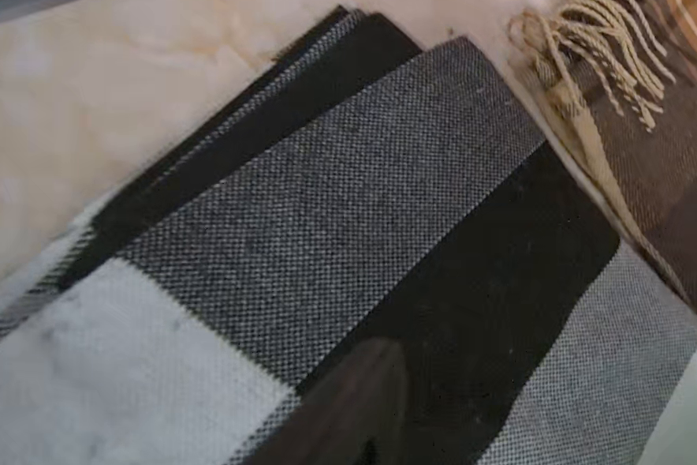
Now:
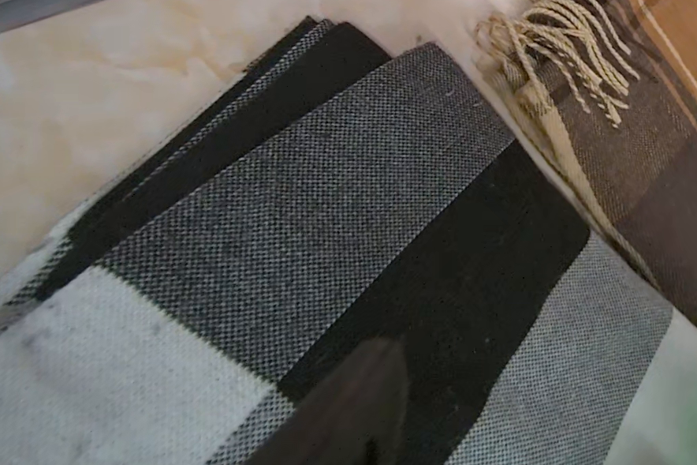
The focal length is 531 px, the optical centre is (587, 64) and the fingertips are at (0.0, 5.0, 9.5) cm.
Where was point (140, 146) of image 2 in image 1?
[167, 134]
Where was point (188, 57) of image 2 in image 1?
[217, 43]
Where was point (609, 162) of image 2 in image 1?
[642, 167]
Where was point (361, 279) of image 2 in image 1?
[384, 281]
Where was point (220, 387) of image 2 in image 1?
[238, 388]
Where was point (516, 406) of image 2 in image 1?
[538, 421]
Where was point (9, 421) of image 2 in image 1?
[25, 417]
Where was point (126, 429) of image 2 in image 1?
[141, 429]
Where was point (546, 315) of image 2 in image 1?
[572, 326]
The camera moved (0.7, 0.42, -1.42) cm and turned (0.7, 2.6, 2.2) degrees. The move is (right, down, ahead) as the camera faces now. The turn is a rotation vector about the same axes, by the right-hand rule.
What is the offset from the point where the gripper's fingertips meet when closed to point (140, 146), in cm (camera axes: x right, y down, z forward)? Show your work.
Match in image 1: (167, 134)
Lens distortion: small, but non-square pixels can throw off triangulation
Estimated depth ~ 23.3 cm
Right of the camera ~ -19.7 cm
Down from the camera ~ 3.4 cm
From the fingertips = (right, down, depth) - fingertips = (-19.7, 3.4, 23.3) - (0.0, 5.0, 9.5) = (-19.7, -1.6, 13.8) cm
Would the fingertips close on that exact spot? no
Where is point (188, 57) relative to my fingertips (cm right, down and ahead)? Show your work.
Match in image 1: (217, 43)
Lens distortion: small
Without the rotation = (217, 43) rotated by (-0.7, -2.6, -2.2) degrees = (180, 64)
Parallax in x = 180 - 188 = -8 px, too small to triangulate
Estimated depth ~ 25.9 cm
Right of the camera = (x - centre x) * depth / focal length = (188 - 587) * 25.9 / 531 = -19.5 cm
Down from the camera = (y - centre y) * depth / focal length = (57 - 64) * 25.9 / 531 = -0.3 cm
From the fingertips = (right, down, depth) - fingertips = (-19.5, -0.3, 25.9) - (0.0, 5.0, 9.5) = (-19.5, -5.3, 16.4) cm
Would the fingertips close on that exact spot? no
